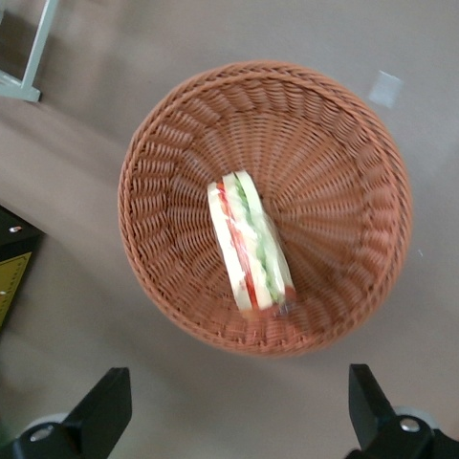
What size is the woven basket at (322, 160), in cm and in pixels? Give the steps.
Actual size: about 28.9 cm
Opposite edges: (264, 61), (264, 355)
Apparent size = 355 - 61 = 294 px
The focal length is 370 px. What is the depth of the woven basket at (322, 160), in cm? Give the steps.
Distance = focal length * actual size / apparent size = 370 * 28.9 / 294 = 36.4 cm
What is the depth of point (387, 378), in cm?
43.9
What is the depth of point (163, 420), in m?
0.494
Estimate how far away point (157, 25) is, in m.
0.397
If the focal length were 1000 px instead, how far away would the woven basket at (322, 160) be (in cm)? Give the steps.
Distance = focal length * actual size / apparent size = 1000 * 28.9 / 294 = 98.3 cm
